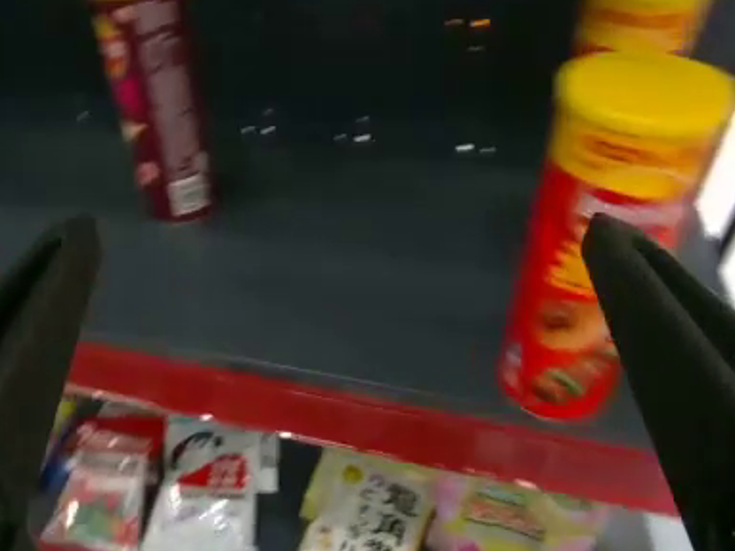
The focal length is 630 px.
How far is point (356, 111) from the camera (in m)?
0.61
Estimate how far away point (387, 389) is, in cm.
40.3
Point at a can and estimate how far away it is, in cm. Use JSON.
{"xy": [642, 102], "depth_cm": 25.1}
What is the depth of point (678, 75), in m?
0.27
